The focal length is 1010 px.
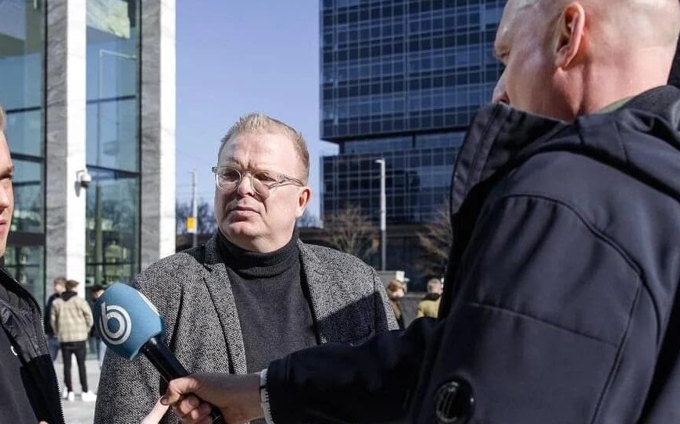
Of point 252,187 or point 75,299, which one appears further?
point 75,299

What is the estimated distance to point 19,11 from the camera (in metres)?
20.8

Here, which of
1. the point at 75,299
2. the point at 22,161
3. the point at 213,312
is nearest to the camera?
the point at 213,312

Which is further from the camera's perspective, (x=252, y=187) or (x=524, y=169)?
(x=252, y=187)

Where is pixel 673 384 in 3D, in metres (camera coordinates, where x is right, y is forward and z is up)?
(0.44, 1.30, -0.23)

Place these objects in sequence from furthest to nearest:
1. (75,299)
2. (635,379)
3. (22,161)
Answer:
(22,161) → (75,299) → (635,379)

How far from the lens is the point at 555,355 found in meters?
1.25

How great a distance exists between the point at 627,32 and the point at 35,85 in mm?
20613

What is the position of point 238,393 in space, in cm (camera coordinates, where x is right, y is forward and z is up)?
(-21, 208, -38)

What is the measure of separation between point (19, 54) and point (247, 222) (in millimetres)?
19269

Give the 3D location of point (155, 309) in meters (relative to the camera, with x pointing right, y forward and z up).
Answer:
(-0.43, 2.39, -0.23)

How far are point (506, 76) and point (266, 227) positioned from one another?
1.34m

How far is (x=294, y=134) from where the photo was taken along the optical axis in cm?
309

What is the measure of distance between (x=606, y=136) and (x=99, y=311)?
50.1 inches

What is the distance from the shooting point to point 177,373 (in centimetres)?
219

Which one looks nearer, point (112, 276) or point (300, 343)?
point (300, 343)

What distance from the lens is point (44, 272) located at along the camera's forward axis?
67.2ft

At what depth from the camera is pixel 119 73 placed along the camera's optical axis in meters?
22.5

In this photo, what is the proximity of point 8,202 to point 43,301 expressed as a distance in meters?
19.1

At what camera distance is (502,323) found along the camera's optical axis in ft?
4.16

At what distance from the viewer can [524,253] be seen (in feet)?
4.24

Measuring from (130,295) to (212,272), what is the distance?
2.16 feet

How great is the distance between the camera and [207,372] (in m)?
2.35
